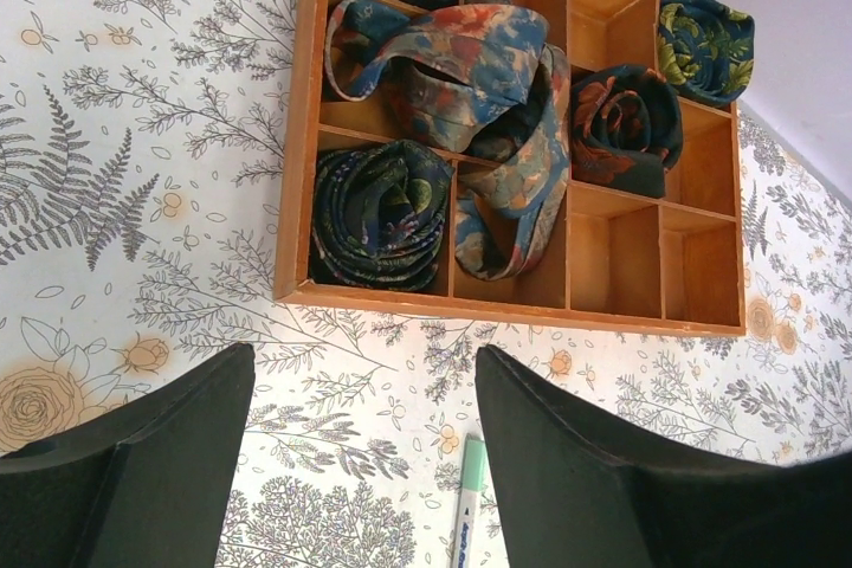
- how much to nudge the hand left or right for the green cap
Answer in centimetres.
- right 6.6 centimeters
- What is the projected distance from the fingertips to the green cap along the approach direction? Answer in centimetres.
- 3.9 centimeters
